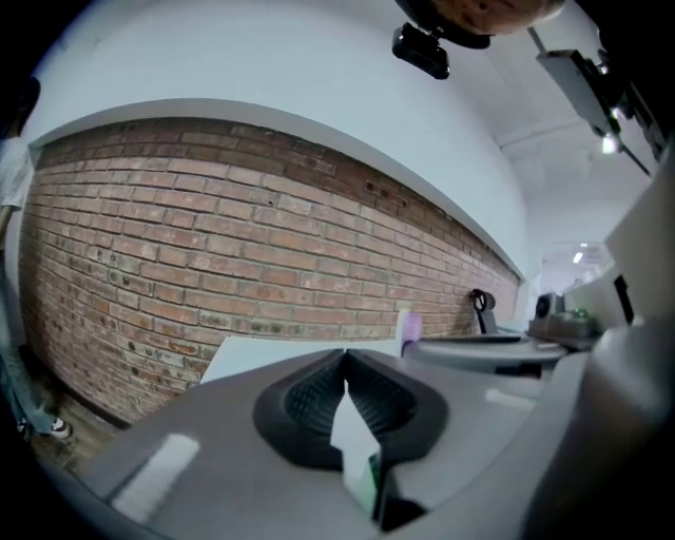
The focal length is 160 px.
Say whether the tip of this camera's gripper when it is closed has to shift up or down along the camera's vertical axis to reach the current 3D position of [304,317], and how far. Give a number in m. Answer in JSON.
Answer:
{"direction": "down", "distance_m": 0.103}

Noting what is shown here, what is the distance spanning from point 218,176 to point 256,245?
25.0 cm

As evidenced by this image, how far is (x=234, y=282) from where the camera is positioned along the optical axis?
41.1 centimetres

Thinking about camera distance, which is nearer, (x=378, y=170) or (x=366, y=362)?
(x=366, y=362)

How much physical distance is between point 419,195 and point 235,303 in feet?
2.808

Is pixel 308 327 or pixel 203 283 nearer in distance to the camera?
pixel 203 283

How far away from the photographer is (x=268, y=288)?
449 millimetres

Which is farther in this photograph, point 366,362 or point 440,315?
point 440,315

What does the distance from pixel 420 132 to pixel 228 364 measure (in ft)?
3.329

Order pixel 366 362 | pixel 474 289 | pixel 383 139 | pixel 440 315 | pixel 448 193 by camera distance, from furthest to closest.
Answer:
pixel 474 289 → pixel 440 315 → pixel 448 193 → pixel 383 139 → pixel 366 362

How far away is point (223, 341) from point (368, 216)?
0.645m

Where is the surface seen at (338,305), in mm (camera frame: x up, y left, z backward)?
(-123, 4, -538)

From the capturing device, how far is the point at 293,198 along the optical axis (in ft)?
1.524

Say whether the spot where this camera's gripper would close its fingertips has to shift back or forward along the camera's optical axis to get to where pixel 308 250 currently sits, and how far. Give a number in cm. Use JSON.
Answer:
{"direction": "forward", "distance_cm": 38.2}

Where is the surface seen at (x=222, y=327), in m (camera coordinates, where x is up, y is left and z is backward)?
(-0.173, 0.350, -0.396)

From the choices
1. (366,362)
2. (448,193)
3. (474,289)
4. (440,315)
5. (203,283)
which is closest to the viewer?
(366,362)

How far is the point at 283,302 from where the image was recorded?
18.40 inches

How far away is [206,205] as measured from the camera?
366 millimetres

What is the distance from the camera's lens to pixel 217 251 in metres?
0.389

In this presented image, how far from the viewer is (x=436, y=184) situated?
1.752ft

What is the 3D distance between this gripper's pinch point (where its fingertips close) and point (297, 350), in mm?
397

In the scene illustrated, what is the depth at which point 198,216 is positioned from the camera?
1.181ft

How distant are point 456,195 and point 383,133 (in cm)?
44.0

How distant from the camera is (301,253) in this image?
0.483 metres

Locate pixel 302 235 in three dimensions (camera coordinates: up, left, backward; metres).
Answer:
(0.106, 0.116, -0.482)

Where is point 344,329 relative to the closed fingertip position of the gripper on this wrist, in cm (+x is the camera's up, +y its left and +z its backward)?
(-16.3, -1.0, -44.0)

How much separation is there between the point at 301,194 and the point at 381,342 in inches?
24.46
